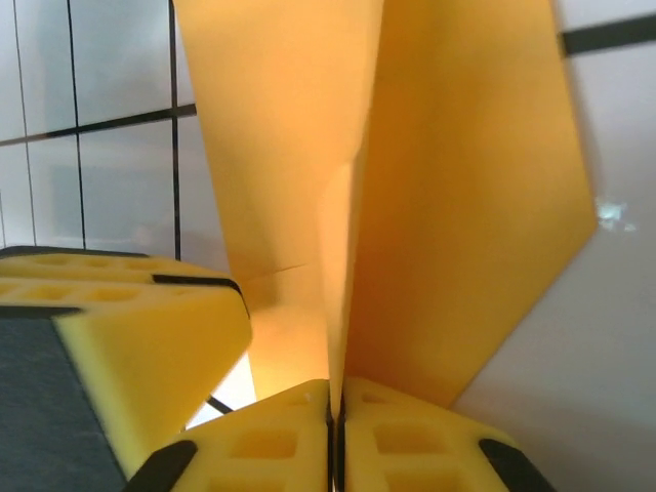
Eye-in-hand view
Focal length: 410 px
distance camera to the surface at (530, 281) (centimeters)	6.9
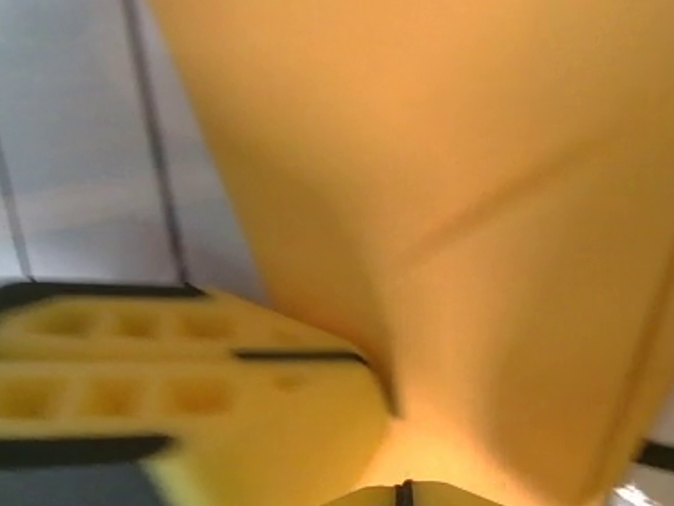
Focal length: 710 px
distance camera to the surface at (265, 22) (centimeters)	12.2
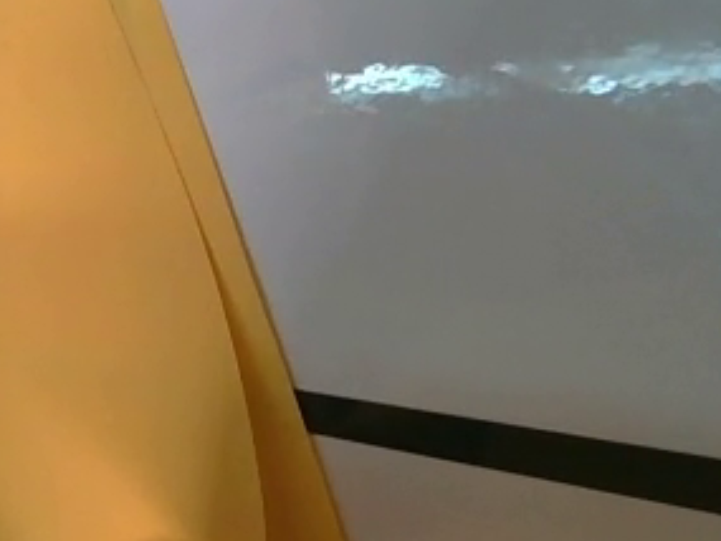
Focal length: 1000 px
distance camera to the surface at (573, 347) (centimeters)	7.5
